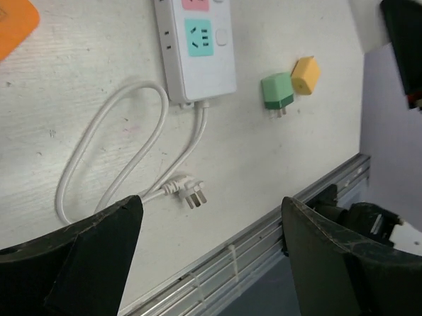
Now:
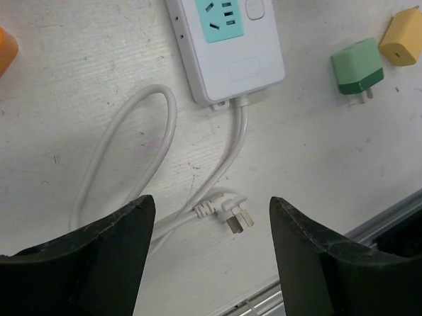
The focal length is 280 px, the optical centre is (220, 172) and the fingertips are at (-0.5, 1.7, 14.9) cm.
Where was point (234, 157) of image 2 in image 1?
[193, 147]
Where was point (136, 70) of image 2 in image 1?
[127, 66]
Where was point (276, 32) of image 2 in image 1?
[233, 57]
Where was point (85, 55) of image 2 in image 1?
[88, 47]
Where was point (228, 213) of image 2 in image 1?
[189, 191]
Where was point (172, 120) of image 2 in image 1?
[165, 113]
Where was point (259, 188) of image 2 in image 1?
[208, 174]
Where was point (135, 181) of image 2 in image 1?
[118, 160]
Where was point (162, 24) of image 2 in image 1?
[150, 34]
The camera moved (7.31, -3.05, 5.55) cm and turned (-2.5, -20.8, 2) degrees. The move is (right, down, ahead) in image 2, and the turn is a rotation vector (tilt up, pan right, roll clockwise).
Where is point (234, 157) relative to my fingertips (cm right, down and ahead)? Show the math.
In image 1: (193, 147)
Lens distortion: small
With the camera's turn undone = (193, 147) rotated by (2.5, 20.8, -2) degrees = (296, 133)
Disparity in x = 296 - 234 = 62 px
Pixels from centre = 296 - 220 = 76 px
Depth = (focal length * move right - pixels from centre * move ahead) / disparity = (280 * 7.31 - 76 * 5.55) / 62 = (2046.8 - 421.8) / 62 = 1625 / 62 = 26.2 cm
Right of the camera = (x - centre x) * depth / focal length = (234 - 220) * 26.2 / 280 = 1.3 cm
Down from the camera = (y - centre y) * depth / focal length = (157 - 172) * 26.2 / 280 = -1.4 cm
From the fingertips = (right, down, depth) - fingertips = (1.3, -1.4, 26.2) - (-0.5, 1.7, 14.9) = (1.8, -3.1, 11.3) cm
Between the fingers? no
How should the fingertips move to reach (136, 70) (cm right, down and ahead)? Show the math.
In image 1: (127, 66)
Lens distortion: small
With the camera's turn undone = (127, 66) rotated by (2.5, 20.8, -2) degrees = (228, 59)
Disparity in x = 228 - 136 = 92 px
Pixels from centre = 228 - 220 = 8 px
Depth = (focal length * move right - pixels from centre * move ahead) / disparity = (280 * 7.31 - 8 * 5.55) / 92 = (2046.8 - 44.4) / 92 = 2002.4 / 92 = 21.8 cm
Right of the camera = (x - centre x) * depth / focal length = (136 - 220) * 21.8 / 280 = -6.5 cm
Down from the camera = (y - centre y) * depth / focal length = (70 - 172) * 21.8 / 280 = -7.9 cm
From the fingertips = (right, down, depth) - fingertips = (-6.5, -7.9, 21.8) - (-0.5, 1.7, 14.9) = (-6.0, -9.6, 6.9) cm
Between the fingers? no
